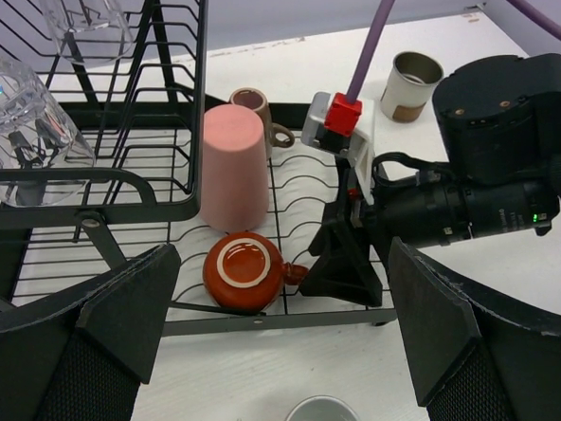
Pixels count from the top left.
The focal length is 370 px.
- distance, fingertips to the tall salmon-pink tumbler at pixel 234,167: 214 mm
